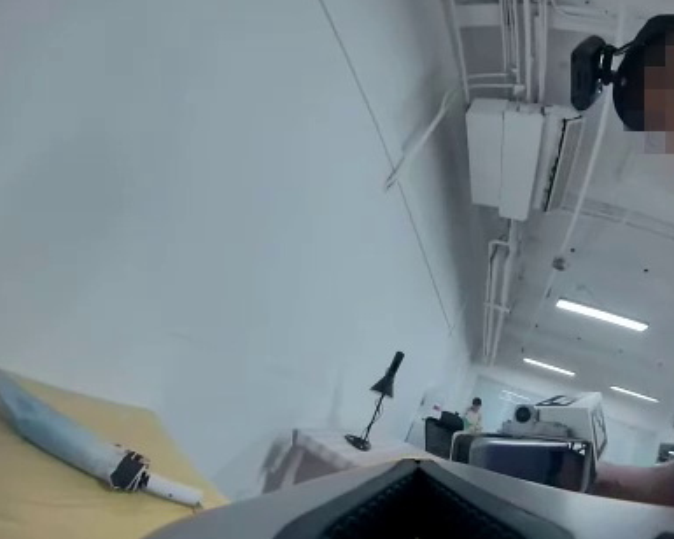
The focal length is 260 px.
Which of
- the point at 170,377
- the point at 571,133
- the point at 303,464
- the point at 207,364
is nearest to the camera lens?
the point at 170,377

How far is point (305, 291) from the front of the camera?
3.675 feet

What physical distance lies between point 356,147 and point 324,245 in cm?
46.1

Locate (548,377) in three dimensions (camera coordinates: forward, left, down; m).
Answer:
(4.496, -4.883, 2.406)

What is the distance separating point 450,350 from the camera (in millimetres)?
3378

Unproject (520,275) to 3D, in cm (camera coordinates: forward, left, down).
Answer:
(374.3, -302.8, -1.0)

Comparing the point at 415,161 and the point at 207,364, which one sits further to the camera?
the point at 415,161

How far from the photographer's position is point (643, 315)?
2386 millimetres

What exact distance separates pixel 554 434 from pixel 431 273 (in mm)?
2137

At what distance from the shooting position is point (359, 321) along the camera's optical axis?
1.465 meters

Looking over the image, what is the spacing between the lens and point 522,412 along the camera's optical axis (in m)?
0.197

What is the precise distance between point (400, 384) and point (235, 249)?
187.3 centimetres

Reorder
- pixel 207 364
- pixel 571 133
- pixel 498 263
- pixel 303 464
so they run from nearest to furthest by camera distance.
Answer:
pixel 207 364, pixel 303 464, pixel 571 133, pixel 498 263

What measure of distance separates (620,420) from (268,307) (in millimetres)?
8075

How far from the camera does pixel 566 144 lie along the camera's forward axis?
1268mm

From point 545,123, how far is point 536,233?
2111mm

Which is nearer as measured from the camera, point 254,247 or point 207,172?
point 207,172

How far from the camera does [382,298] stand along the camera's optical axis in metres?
1.619

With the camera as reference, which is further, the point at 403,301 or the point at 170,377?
the point at 403,301

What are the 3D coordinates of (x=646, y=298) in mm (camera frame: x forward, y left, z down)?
(2156, -4371, 154)

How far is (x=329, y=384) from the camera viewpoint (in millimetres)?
1342

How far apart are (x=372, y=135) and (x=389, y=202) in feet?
1.231

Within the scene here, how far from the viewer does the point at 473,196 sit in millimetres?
2075
